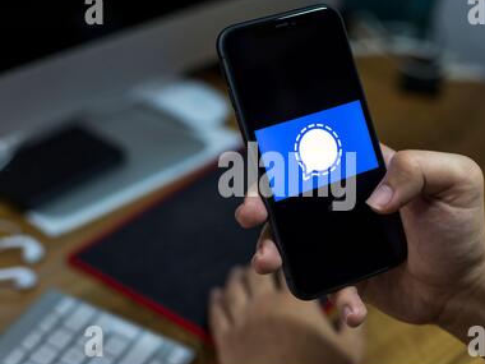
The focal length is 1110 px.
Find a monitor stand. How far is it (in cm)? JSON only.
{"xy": [147, 146], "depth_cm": 85.1}
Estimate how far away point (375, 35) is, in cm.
103.9
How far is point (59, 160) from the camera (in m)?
0.811
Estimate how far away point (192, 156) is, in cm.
84.2
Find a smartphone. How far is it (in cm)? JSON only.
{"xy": [312, 146], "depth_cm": 57.1}
